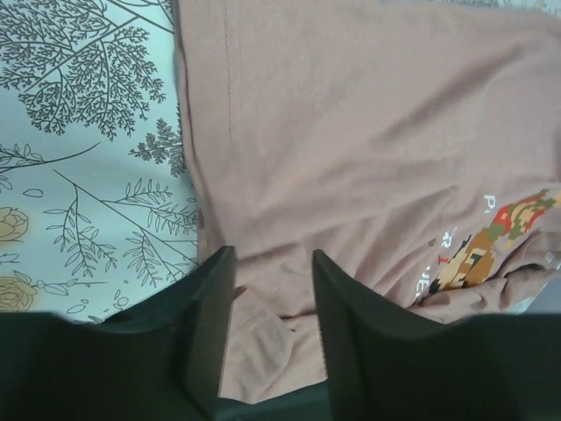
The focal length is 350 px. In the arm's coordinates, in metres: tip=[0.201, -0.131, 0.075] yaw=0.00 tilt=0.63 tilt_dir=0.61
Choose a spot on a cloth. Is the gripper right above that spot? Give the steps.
Cloth: at (384, 136)
Going straight down, the gripper lands at: (216, 199)
Gap right in the picture ≈ 0.122 m
Gap up in the picture ≈ 0.019 m
Picture right, in the arm's axes = (cos(yaw), sin(yaw)) = (cos(0.00), sin(0.00)) = (1.000, 0.000)
Picture up, in the arm's axes = (-sin(yaw), cos(yaw)) = (0.000, 1.000)
Move = gap right · picture right + gap up · picture up = 0.122 · (1.000, 0.000) + 0.019 · (0.000, 1.000) = (0.122, 0.019) m
Target = tip + move = (0.201, -0.131) + (0.122, 0.019) = (0.323, -0.112) m
Length of the move = √(0.122² + 0.019²) = 0.123 m
Lined up (within 0.02 m)? 0.123 ≥ 0.02, so no
